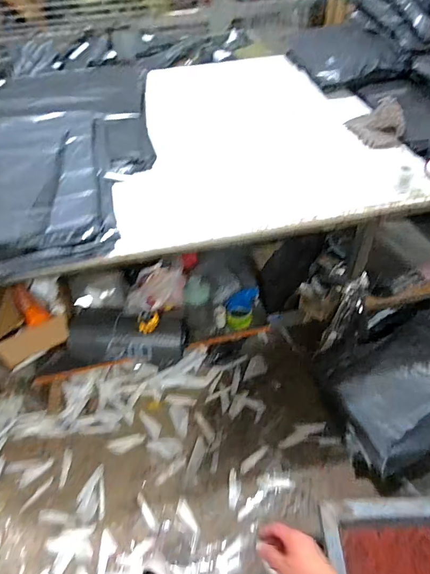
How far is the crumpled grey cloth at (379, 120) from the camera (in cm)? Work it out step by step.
Endpoints: (356, 137), (402, 108)
True size ≈ 17.1 cm
Apparent size = √((402 - 356)² + (137 - 108)²) = 54 px
Focal length ≈ 360 px
Depth = focal length · true size / apparent size = 360 · 17.1 / 54 = 114.0 cm
